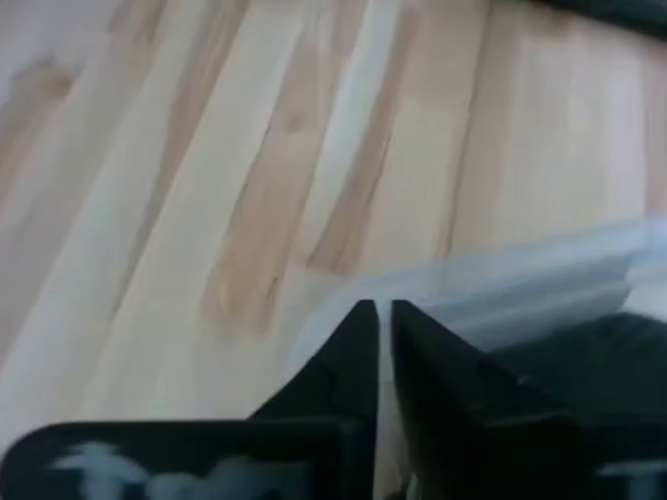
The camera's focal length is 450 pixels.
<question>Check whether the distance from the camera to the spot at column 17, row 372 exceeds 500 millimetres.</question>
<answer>no</answer>
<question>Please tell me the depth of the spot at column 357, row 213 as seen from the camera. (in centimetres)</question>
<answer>28.8 centimetres</answer>
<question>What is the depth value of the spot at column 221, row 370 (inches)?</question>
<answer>9.9 inches</answer>
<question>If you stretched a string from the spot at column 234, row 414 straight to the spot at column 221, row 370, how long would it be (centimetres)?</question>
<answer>2.5 centimetres</answer>
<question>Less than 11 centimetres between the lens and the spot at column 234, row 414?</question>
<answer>no</answer>
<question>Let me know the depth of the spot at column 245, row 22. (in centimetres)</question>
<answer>31.8 centimetres</answer>
